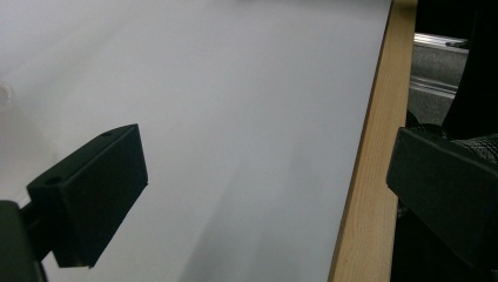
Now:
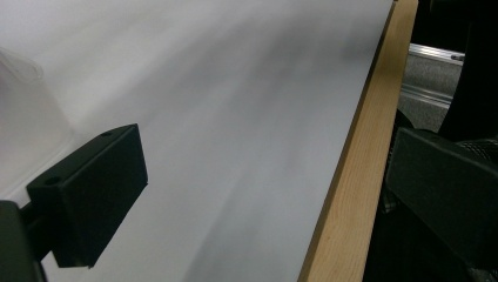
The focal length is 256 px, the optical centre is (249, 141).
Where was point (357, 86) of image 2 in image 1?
[364, 86]
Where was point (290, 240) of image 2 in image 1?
[306, 268]
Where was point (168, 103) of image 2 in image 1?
[161, 116]
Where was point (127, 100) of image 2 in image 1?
[116, 114]
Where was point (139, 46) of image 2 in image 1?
[126, 52]
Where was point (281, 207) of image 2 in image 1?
[293, 230]
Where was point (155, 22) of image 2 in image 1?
[143, 25]
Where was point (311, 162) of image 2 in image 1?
[322, 176]
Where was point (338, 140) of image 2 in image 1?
[349, 149]
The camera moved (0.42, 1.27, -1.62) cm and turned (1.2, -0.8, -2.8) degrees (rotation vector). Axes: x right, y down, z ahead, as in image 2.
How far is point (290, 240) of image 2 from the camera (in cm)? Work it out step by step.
Same point in image 1: (306, 268)
Lens distortion: small
Without the rotation = (306, 268) rotated by (-1.2, 0.8, 2.8) degrees = (304, 278)
Shift in y = 278 - 240 = 38 px
Pixels from centre = 278 - 141 = 137 px
Depth = (focal length * move down - pixels from centre * move ahead) / shift = (256 * 1.27 - 137 * (-1.62)) / 38 = (325.12 - (-221.94)) / 38 = 547.06 / 38 = 14.4 cm
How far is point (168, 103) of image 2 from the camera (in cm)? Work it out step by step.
Same point in image 1: (161, 116)
Lens distortion: small
Without the rotation = (161, 116) rotated by (-1.2, 0.8, 2.8) degrees = (166, 117)
Shift in y = 117 - 103 = 14 px
Pixels from centre = 117 - 141 = -24 px
Depth = (focal length * move down - pixels from centre * move ahead) / shift = (256 * 1.27 - (-24) * (-1.62)) / 14 = (325.12 - 38.88) / 14 = 286.24 / 14 = 20.4 cm
